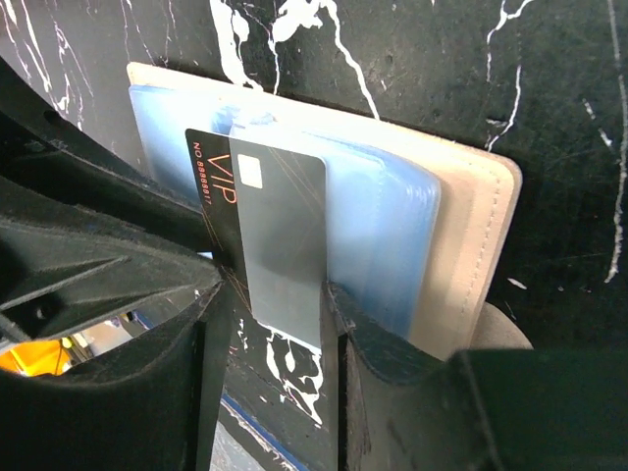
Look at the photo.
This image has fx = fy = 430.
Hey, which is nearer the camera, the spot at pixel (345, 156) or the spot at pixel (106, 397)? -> The spot at pixel (106, 397).
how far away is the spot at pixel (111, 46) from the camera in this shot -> Around 19.1 centimetres.
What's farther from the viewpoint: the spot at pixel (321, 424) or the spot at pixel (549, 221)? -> The spot at pixel (321, 424).
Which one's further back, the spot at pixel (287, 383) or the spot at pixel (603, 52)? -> The spot at pixel (287, 383).
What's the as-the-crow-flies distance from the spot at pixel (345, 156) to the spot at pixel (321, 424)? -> Around 16.3 centimetres.
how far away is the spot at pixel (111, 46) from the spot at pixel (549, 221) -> Around 19.3 centimetres.
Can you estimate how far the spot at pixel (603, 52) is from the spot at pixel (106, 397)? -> Around 9.3 centimetres.
